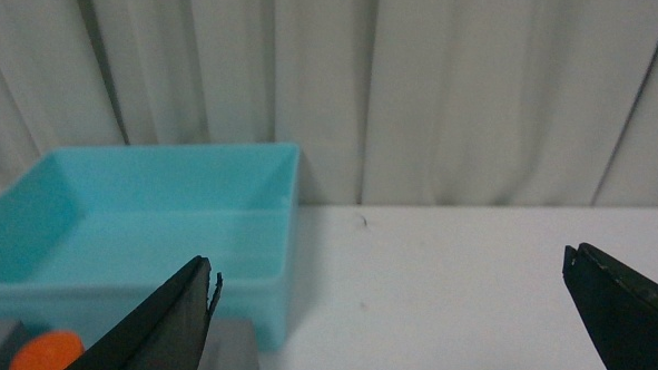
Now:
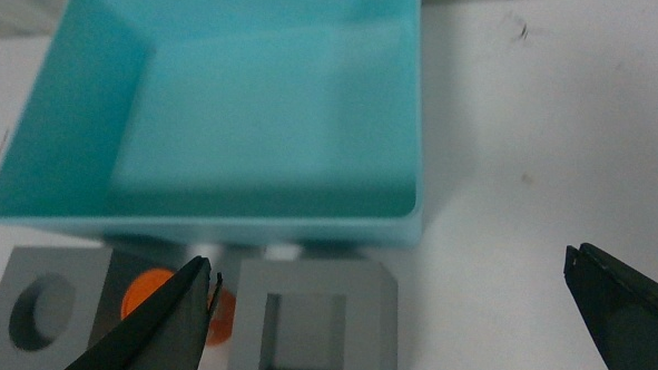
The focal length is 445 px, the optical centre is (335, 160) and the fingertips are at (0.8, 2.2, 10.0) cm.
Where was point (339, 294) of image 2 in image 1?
[216, 341]
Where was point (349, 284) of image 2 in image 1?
[224, 330]
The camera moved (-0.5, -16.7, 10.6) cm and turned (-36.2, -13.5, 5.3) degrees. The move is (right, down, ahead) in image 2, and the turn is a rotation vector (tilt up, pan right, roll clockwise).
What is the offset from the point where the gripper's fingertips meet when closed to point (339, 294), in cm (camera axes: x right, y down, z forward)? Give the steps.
Same point in image 1: (216, 341)
Lens distortion: small
With the camera's turn undone = (216, 341) rotated by (36.2, 13.5, -5.3) degrees = (333, 51)
Shift in y = 51 - 294 = -243 px
Pixels from centre = 51 - 160 = -109 px
Depth = (focal length * move down - pixels from centre * move ahead) / shift = (445 * (-16.7) - (-109) * 10.6) / (-243) = (-7431.5 - (-1155.4)) / (-243) = -6276.1 / (-243) = 25.8 cm
Right of the camera = (x - centre x) * depth / focal length = (339 - 335) * 25.8 / 445 = 0.2 cm
Down from the camera = (y - centre y) * depth / focal length = (294 - 160) * 25.8 / 445 = 7.8 cm
Offset = (right, down, depth) - fingertips = (0.2, 7.8, 25.8) - (0.8, 2.2, 10.0) = (-0.6, 5.6, 15.8) cm
Would the fingertips close on that exact spot? no
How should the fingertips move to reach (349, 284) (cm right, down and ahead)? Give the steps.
Same point in image 1: (224, 330)
Lens distortion: small
With the camera's turn undone = (224, 330) rotated by (36.2, 13.5, -5.3) degrees = (338, 41)
Shift in y = 41 - 284 = -243 px
Pixels from centre = 41 - 160 = -119 px
Depth = (focal length * move down - pixels from centre * move ahead) / shift = (445 * (-16.7) - (-119) * 10.6) / (-243) = (-7431.5 - (-1261.4)) / (-243) = -6170.1 / (-243) = 25.4 cm
Right of the camera = (x - centre x) * depth / focal length = (349 - 335) * 25.4 / 445 = 0.8 cm
Down from the camera = (y - centre y) * depth / focal length = (284 - 160) * 25.4 / 445 = 7.1 cm
Offset = (right, down, depth) - fingertips = (0.8, 7.1, 25.4) - (0.8, 2.2, 10.0) = (0.0, 4.9, 15.4) cm
Would the fingertips close on that exact spot? no
